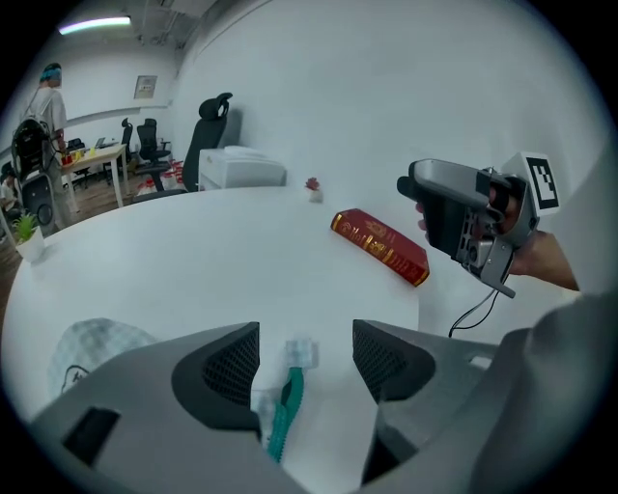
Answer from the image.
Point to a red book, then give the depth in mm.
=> x=382, y=246, 330 millimeters
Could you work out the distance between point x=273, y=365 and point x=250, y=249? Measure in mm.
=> 179 millimeters
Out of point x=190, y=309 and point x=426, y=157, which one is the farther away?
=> point x=426, y=157
